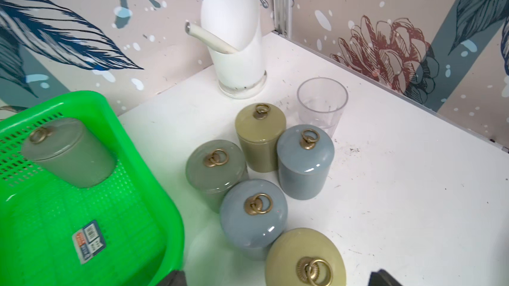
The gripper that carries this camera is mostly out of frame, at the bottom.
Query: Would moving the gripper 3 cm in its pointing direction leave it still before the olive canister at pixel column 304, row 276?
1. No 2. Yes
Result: 2.
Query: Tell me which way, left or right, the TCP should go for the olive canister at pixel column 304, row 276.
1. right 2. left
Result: 1.
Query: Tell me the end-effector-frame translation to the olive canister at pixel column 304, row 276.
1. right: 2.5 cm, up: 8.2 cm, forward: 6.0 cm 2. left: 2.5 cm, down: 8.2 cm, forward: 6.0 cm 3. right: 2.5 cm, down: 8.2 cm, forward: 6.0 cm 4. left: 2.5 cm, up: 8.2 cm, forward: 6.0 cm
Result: 3.
